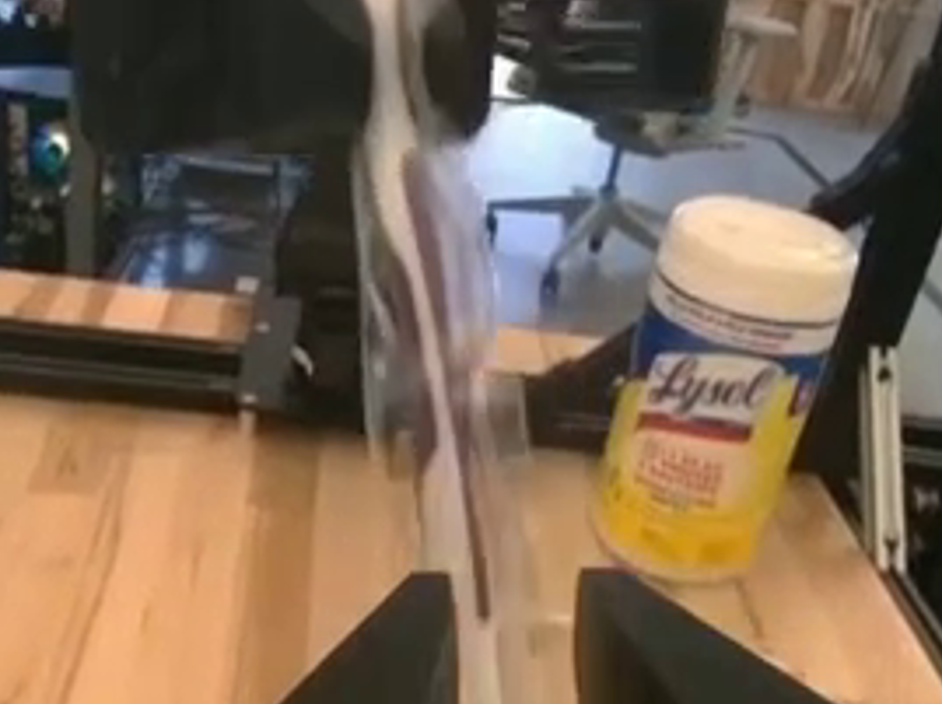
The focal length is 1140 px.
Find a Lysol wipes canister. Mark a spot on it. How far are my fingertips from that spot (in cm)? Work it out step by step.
Where the fingertips would meet: at (525, 601), depth ≈ 11.0 cm
Lysol wipes canister: at (751, 264), depth ≈ 59.7 cm
Ahead = object depth - fingertip depth = 59.7 - 11.0 = 48.7 cm
Right of the fingertips ≈ 16.4 cm
Down from the fingertips ≈ -9.2 cm
Total distance = sqrt(ahead^2 + right^2 + down^2) = sqrt(48.7^2 + 16.4^2 + (-9.2)^2) = 52.2 cm
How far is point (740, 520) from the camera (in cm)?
66.9
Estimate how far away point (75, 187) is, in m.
2.108
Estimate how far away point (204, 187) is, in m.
2.925
